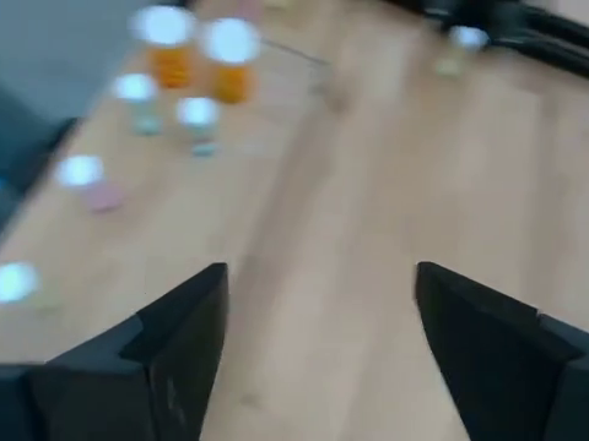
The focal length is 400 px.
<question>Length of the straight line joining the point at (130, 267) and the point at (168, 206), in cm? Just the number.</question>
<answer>6.4</answer>
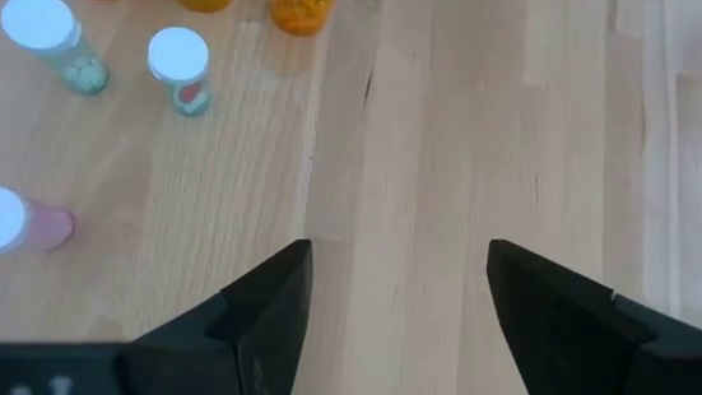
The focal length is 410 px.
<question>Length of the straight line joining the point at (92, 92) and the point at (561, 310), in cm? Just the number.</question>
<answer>25.8</answer>
